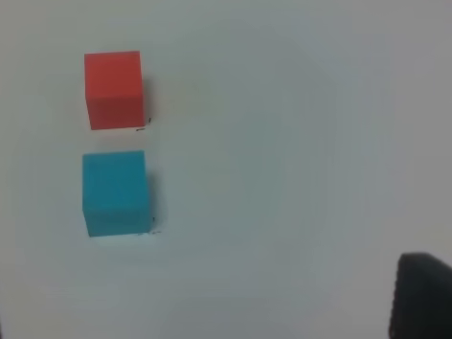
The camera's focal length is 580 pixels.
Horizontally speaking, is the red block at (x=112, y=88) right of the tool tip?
No
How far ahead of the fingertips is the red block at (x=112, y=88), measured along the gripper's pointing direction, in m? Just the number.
0.29
